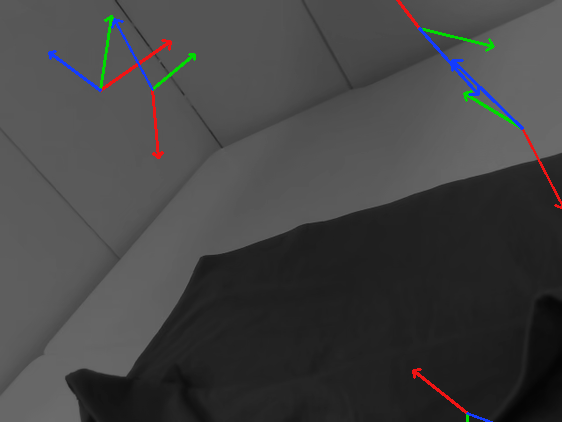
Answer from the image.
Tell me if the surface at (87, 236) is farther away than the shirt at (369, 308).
yes
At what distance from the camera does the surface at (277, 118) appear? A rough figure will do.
1128 millimeters
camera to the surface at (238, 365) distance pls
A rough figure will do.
503 millimeters
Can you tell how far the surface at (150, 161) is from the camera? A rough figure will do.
1109 millimeters
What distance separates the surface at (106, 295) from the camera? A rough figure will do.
880 millimeters
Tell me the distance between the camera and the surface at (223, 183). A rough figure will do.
1009 millimeters
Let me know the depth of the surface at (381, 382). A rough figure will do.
385 millimeters
